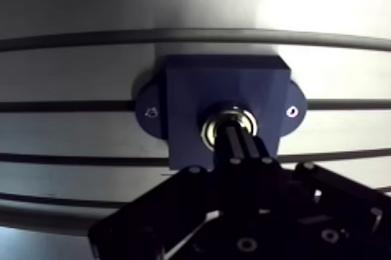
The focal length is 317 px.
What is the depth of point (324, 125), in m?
0.227
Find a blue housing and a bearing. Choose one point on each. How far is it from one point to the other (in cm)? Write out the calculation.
Blue housing: pixel (195, 87), depth ≈ 18.5 cm
Bearing: pixel (228, 114), depth ≈ 18.5 cm
Offset across the image ≈ 2.5 cm
Depth offset = 18.5 - 18.5 = 0.0 cm
Straight-line distance = √(offset across the image² + depth offset²) = √(2.5² + 0.0²) = 2.5 cm
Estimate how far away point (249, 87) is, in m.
0.185
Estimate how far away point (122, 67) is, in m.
0.205
